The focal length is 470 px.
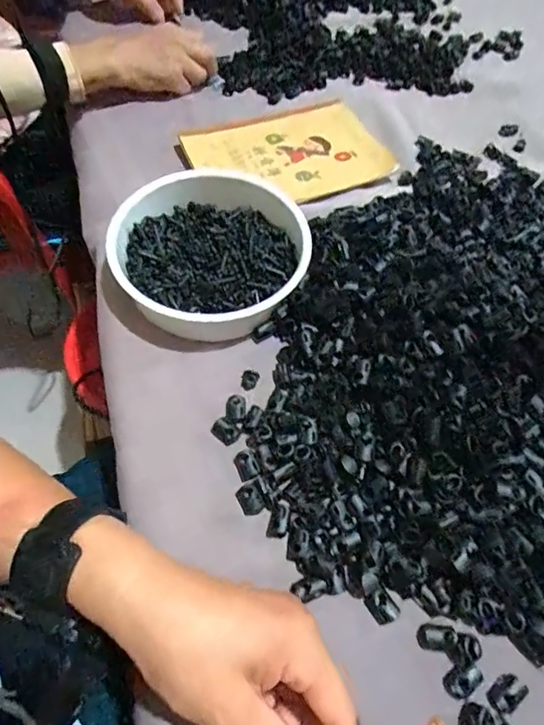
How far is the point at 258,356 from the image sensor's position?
1.252 feet

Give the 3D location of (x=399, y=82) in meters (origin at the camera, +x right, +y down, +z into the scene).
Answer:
(0.166, -0.363, 0.613)

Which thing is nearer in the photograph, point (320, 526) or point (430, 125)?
point (320, 526)

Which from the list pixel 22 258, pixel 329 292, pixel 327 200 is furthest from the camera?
pixel 22 258

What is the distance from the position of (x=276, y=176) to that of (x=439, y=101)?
276 mm

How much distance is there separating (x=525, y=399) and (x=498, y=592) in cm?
12.3

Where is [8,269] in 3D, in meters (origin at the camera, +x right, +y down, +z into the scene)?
(-0.394, -0.139, 0.706)

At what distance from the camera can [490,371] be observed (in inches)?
12.87

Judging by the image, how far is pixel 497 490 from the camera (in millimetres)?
299

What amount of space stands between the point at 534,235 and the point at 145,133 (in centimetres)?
44.6

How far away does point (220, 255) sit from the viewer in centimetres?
40.5

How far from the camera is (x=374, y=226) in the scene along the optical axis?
42.9 centimetres

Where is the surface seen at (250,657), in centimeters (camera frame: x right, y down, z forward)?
(-1.0, 13.4, 21.5)

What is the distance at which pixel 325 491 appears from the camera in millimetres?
322

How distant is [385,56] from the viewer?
0.62 meters

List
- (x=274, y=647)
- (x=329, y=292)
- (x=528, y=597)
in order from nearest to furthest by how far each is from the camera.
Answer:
(x=274, y=647)
(x=528, y=597)
(x=329, y=292)

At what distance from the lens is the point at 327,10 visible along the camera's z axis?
2.199ft

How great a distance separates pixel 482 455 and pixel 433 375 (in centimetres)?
6.2

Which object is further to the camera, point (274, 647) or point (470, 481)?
point (470, 481)

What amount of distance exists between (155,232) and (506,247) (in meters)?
0.32

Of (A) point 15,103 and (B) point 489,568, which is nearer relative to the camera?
(B) point 489,568

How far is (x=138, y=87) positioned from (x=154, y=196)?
22.1 cm

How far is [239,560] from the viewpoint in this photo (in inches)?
12.16
